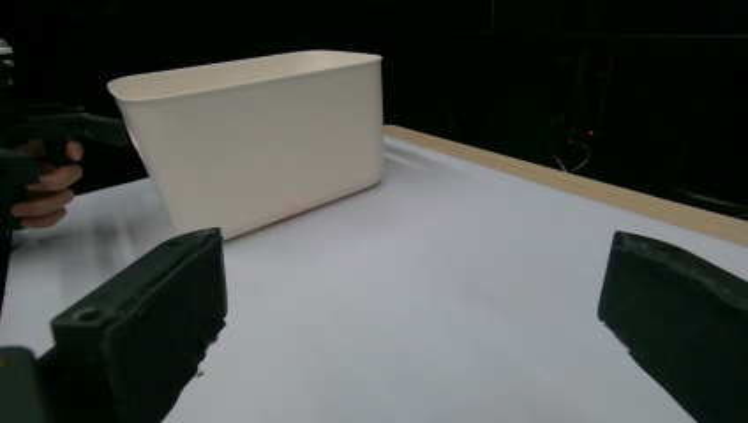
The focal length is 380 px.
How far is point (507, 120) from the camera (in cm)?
137.8
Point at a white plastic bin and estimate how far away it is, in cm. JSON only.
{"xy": [256, 129], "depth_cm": 34.7}
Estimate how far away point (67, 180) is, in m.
0.37
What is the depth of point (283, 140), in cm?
36.7
